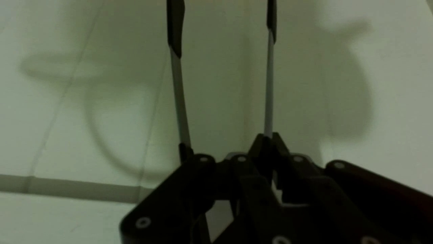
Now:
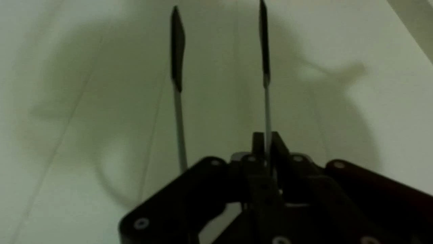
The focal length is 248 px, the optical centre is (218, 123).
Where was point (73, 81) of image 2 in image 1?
[78, 23]
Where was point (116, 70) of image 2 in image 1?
[121, 14]
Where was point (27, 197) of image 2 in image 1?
[42, 131]
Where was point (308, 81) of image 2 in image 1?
[314, 37]
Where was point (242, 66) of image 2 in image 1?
[249, 18]
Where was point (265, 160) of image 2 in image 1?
on the gripper
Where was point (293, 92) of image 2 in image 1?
[298, 47]
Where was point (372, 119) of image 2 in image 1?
[372, 77]
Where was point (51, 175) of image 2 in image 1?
[62, 113]
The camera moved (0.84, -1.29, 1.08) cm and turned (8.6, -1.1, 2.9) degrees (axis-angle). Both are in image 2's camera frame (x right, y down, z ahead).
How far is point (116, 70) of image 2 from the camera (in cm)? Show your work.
In image 1: (121, 14)
Lens distortion: small
Corrected for the turn = (121, 14) rotated by (-8.6, 1.1, -2.9) degrees = (127, 61)
Disparity in x = 127 − 116 = 11 px
Pixels from centre = 127 − 218 = -91 px
Depth = (focal length × move right − pixels from centre × move ahead) ÷ disparity = (248 × 0.84 − (-91) × 1.08) ÷ 11 = (208.32 − (-98.28)) ÷ 11 = 306.6 ÷ 11 = 27.9 cm
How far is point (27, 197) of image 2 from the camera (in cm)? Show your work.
In image 1: (42, 131)
Lens distortion: small
Corrected for the turn = (42, 131) rotated by (-8.6, 1.1, -2.9) degrees = (47, 177)
Disparity in x = 47 − 27 = 20 px
Pixels from centre = 47 − 218 = -171 px
Depth = (focal length × move right − pixels from centre × move ahead) ÷ disparity = (248 × 0.84 − (-171) × 1.08) ÷ 20 = (208.32 − (-184.68)) ÷ 20 = 393 ÷ 20 = 19.6 cm
